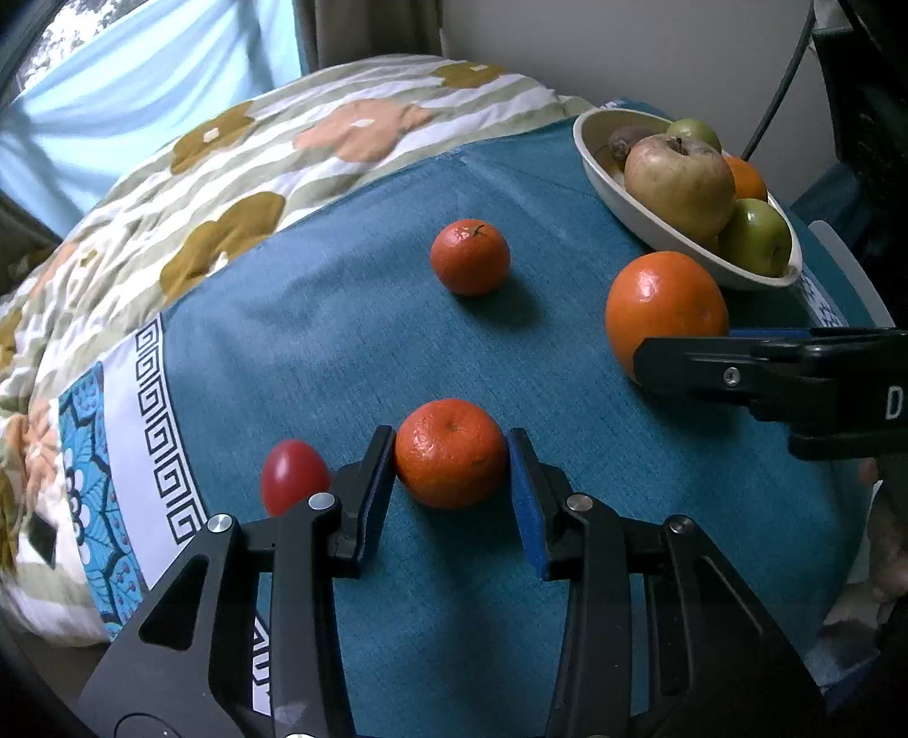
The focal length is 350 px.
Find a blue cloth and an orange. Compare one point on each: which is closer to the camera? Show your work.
Blue cloth: at (329, 331), depth ≈ 15.8 cm
Orange: at (449, 447), depth ≈ 10.2 cm
Depths: 10.2 < 15.8
Closer: orange
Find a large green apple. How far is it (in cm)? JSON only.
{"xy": [742, 242], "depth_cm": 14.4}
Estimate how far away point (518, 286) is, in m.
0.170
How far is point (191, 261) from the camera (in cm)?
43.7
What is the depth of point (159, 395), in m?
0.139
